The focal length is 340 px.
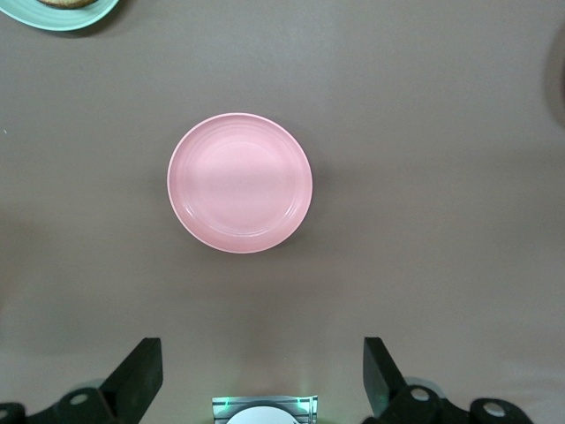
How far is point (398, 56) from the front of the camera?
1.451 feet

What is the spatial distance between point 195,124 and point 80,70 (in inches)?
6.12

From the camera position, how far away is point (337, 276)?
1.786 ft

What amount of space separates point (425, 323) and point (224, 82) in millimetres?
498

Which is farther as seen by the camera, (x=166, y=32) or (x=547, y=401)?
(x=547, y=401)

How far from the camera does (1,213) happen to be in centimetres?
48.7

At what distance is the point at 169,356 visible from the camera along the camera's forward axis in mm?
582

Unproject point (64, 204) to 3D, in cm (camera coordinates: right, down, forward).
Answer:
(-31.7, -1.6, 48.7)

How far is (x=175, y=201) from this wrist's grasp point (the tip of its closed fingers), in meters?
0.34

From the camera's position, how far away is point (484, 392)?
637mm

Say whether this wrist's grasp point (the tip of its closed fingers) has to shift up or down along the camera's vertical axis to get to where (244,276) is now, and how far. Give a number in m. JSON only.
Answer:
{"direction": "down", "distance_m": 0.032}

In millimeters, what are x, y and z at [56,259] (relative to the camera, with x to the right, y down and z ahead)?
(-348, 66, 514)

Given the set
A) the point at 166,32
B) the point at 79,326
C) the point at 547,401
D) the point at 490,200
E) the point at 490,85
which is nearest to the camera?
the point at 166,32

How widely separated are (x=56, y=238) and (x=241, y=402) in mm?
420

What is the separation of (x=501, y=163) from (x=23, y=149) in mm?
672

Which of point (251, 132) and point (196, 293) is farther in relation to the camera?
point (196, 293)

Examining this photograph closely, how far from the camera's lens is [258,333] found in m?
0.57

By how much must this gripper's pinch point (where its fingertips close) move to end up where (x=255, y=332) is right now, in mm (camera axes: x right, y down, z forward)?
(-39, 133, 408)

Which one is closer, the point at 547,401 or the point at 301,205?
the point at 301,205

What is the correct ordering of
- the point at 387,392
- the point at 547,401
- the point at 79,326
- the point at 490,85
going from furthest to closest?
the point at 547,401, the point at 79,326, the point at 490,85, the point at 387,392

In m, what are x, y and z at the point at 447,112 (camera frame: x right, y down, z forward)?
(0.223, -0.142, 0.468)

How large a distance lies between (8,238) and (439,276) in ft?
2.17

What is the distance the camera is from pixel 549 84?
46.1 cm

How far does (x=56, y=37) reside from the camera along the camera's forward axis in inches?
16.46

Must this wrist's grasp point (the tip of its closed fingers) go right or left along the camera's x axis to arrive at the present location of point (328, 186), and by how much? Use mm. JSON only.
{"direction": "right", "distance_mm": 73}

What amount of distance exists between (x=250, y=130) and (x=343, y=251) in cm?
23.0

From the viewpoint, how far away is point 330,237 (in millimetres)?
522
